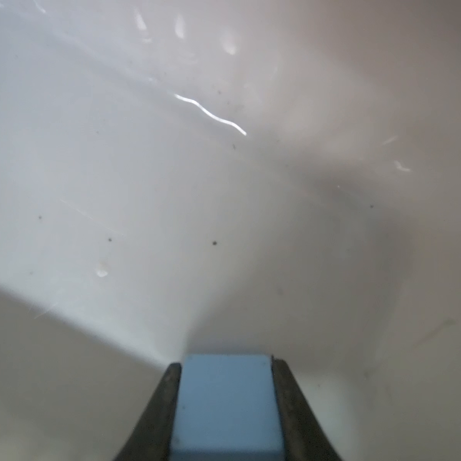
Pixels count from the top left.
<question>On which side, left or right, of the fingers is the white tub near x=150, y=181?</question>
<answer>Left</answer>
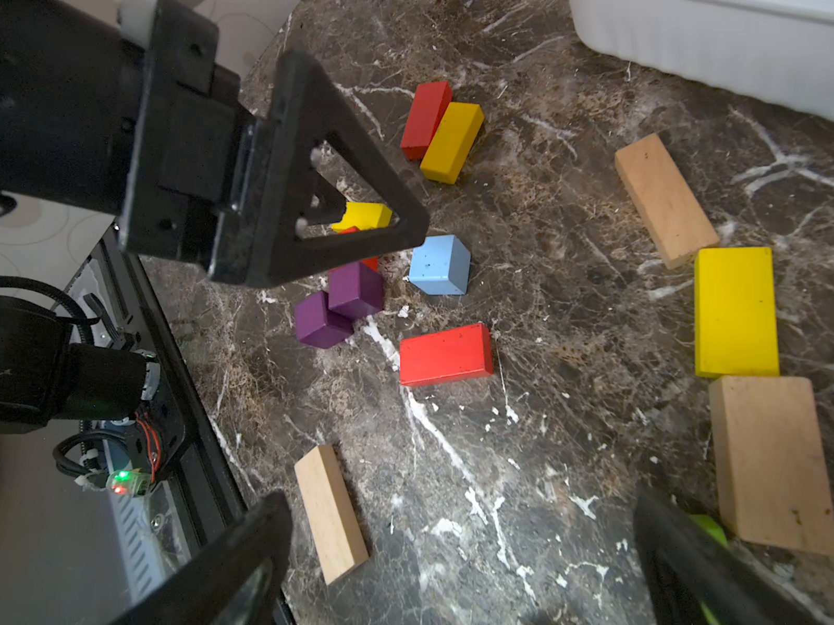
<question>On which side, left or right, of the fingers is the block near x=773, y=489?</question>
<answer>Right</answer>
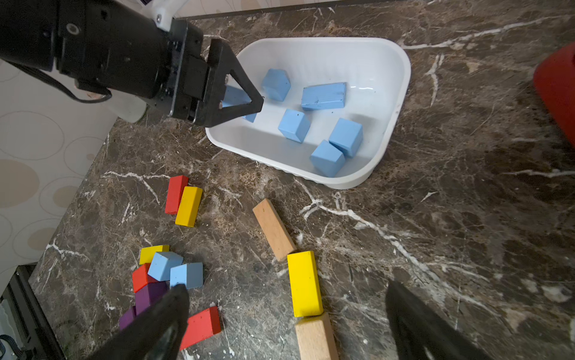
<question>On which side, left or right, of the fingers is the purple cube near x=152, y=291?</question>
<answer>Left</answer>
